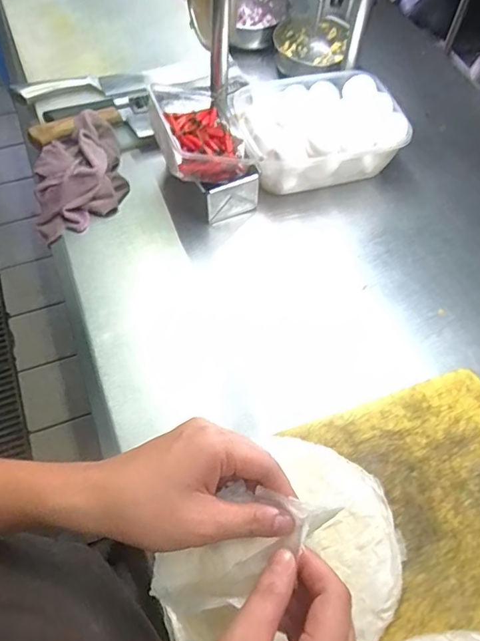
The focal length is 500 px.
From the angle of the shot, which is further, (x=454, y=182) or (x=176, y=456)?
(x=454, y=182)

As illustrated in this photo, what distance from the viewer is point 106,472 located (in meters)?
0.317

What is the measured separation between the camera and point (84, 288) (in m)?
0.634

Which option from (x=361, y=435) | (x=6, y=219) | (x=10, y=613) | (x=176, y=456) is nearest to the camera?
(x=10, y=613)

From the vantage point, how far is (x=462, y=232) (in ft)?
2.384

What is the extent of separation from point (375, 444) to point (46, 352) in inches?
48.72

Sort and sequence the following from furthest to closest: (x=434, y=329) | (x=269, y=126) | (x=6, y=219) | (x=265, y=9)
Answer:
1. (x=6, y=219)
2. (x=265, y=9)
3. (x=269, y=126)
4. (x=434, y=329)

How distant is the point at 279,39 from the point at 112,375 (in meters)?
0.682

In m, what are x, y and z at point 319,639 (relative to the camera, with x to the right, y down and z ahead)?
(0.044, 0.177, 0.275)

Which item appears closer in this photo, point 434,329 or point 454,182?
point 434,329

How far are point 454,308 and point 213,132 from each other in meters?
0.401

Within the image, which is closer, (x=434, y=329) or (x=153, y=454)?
(x=153, y=454)

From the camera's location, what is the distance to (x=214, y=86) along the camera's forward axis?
714mm

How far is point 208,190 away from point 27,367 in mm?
1097

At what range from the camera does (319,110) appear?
72.7 centimetres

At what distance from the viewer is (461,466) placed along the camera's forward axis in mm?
524

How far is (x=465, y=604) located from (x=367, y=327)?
311 mm

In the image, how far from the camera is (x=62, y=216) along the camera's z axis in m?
0.689

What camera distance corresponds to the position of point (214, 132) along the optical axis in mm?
691

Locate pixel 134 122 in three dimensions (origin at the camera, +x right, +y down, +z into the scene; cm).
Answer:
(-16.4, -30.7, 77.5)

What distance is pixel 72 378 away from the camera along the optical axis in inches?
58.64

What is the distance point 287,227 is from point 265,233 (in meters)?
0.033

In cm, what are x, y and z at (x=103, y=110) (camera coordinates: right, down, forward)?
(-20.9, -32.2, 76.5)
